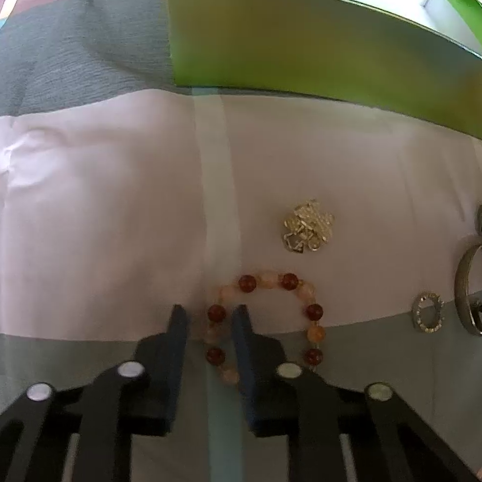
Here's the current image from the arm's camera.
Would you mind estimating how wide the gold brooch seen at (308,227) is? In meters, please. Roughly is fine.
0.02 meters
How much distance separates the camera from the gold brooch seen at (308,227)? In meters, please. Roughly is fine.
0.12 meters
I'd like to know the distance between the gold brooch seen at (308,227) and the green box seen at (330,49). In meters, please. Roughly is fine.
0.09 meters
